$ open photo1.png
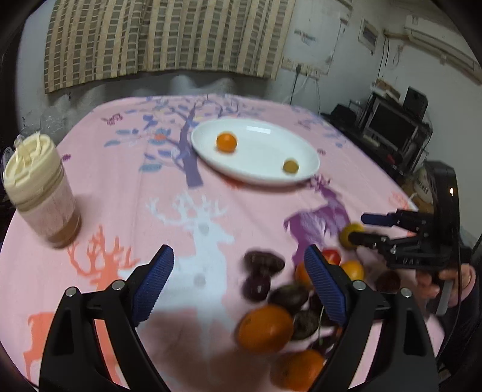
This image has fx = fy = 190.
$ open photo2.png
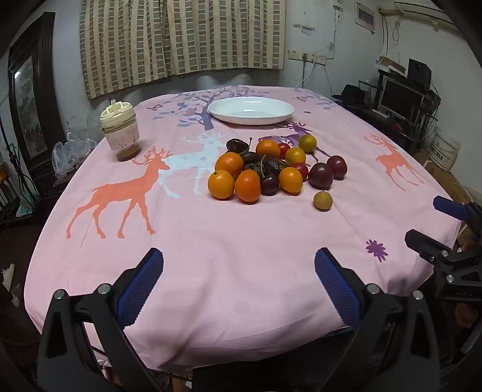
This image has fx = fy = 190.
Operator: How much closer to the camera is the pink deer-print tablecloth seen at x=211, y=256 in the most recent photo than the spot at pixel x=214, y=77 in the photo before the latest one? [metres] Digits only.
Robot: 0.740
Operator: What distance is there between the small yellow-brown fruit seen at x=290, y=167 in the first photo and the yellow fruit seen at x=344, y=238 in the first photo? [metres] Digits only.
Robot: 0.156
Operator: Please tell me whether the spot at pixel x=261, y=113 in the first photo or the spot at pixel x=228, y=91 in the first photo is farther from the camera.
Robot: spot at pixel x=228, y=91 in the first photo
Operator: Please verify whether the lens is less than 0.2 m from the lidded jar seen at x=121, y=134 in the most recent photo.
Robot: Nope.
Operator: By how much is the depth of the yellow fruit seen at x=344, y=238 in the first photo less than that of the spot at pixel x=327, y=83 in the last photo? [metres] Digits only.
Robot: 0.977
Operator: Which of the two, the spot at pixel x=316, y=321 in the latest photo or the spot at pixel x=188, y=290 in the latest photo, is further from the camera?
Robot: spot at pixel x=188, y=290 in the latest photo
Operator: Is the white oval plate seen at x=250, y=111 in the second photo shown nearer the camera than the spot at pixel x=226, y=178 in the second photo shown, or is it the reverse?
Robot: spot at pixel x=226, y=178 in the second photo shown
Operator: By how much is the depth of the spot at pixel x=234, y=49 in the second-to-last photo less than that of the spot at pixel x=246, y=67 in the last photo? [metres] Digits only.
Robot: 0.258
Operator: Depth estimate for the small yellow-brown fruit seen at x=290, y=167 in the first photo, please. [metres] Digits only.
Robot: 0.318
